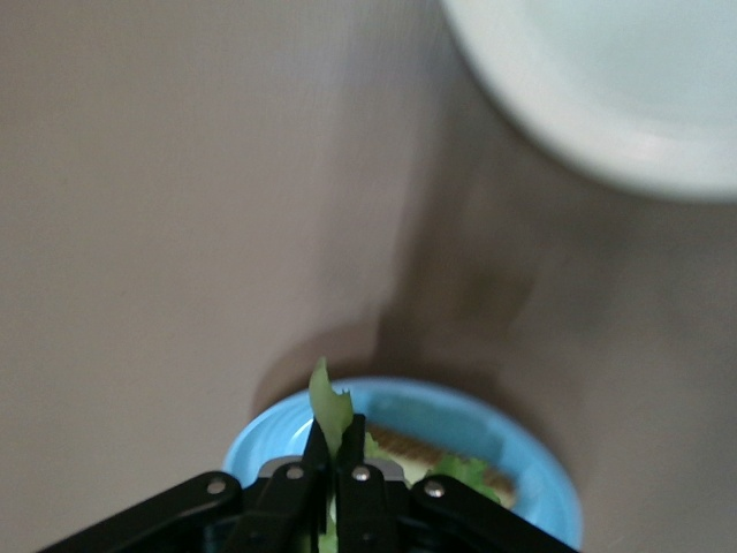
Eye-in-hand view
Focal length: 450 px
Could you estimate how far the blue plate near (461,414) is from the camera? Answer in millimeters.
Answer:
approx. 221 millimeters
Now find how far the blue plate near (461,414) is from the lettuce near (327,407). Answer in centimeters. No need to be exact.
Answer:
approx. 10 centimeters
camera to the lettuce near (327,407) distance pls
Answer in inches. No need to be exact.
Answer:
approx. 6 inches
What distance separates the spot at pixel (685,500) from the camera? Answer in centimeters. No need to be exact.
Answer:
approx. 24 centimeters
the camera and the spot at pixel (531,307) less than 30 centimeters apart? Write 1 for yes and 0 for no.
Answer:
1
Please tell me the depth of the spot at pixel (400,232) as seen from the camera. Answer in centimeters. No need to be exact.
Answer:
approx. 20 centimeters
